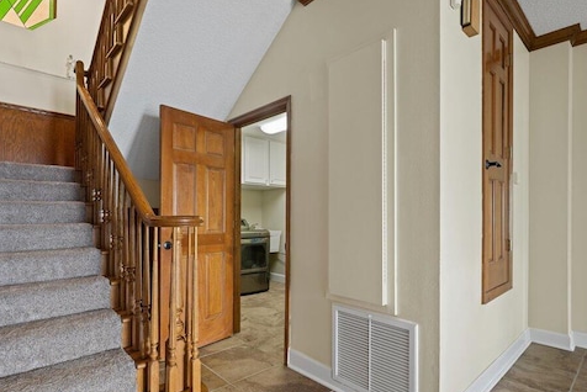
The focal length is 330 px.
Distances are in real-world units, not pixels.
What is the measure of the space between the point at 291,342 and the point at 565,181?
8.68 ft

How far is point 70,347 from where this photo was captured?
154cm

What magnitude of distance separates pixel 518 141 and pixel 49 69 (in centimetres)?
492

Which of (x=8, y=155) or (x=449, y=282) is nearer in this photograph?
(x=449, y=282)

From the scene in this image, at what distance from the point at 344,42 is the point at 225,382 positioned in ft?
7.72

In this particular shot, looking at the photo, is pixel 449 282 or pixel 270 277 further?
pixel 270 277

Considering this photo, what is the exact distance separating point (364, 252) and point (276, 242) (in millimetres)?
3596

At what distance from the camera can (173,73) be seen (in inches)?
101

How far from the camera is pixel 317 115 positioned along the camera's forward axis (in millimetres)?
2290

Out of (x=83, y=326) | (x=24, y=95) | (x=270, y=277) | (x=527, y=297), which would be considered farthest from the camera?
(x=270, y=277)

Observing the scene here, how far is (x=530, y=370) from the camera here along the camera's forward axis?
241 cm

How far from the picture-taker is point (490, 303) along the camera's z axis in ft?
7.36

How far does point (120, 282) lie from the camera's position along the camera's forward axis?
1902 mm

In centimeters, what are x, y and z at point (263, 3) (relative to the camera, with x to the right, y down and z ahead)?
(-23, -138, 246)

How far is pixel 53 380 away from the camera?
1.35m

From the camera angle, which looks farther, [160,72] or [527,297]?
[527,297]

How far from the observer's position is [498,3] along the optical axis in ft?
8.15

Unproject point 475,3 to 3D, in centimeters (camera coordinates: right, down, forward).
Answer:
(95, -100, 188)

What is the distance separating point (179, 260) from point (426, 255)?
1.26 metres

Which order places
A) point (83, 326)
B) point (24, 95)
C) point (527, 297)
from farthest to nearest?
point (24, 95), point (527, 297), point (83, 326)

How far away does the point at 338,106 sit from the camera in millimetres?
2098

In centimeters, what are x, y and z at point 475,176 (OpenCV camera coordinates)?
(108, -10, 206)

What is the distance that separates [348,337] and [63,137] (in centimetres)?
391
